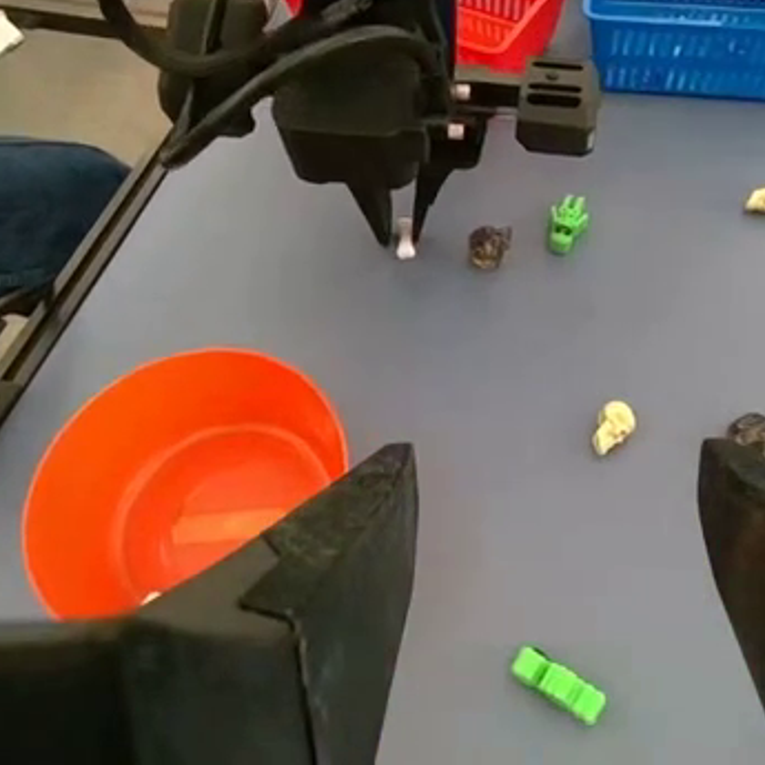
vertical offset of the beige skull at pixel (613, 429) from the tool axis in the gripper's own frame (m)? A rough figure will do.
Down: 0.08m
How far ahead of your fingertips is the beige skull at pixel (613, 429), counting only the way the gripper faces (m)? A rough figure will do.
Approximately 0.18m
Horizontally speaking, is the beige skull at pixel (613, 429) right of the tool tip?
Yes
